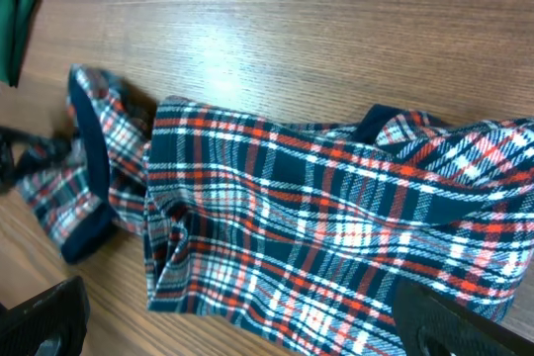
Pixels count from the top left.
The fingertips would come level with the plaid garment at <405, 219> after a forward move of 82 millimeters.
In this image, the plaid garment at <405, 219> sits on the gripper's right.
